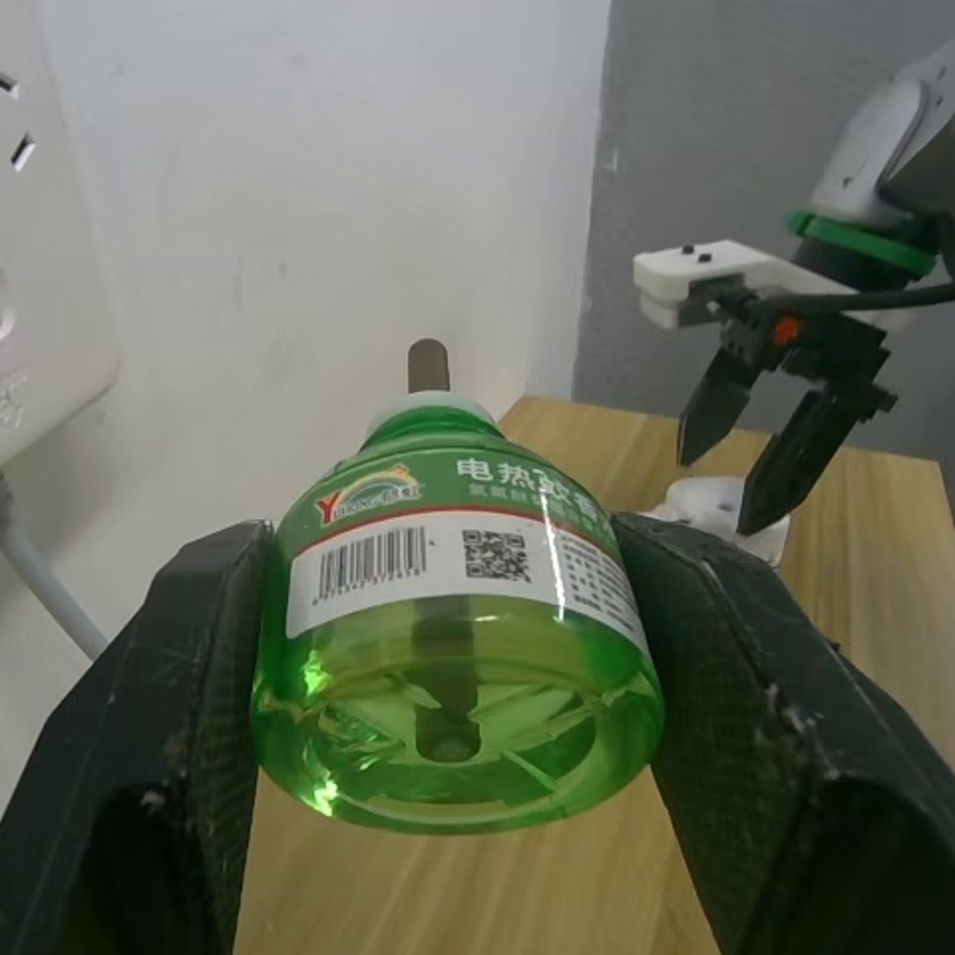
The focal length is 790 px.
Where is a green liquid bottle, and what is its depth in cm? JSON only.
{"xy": [454, 681], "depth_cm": 7.3}
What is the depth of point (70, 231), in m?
0.176
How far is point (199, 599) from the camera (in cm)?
7.3
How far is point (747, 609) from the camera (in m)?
0.069
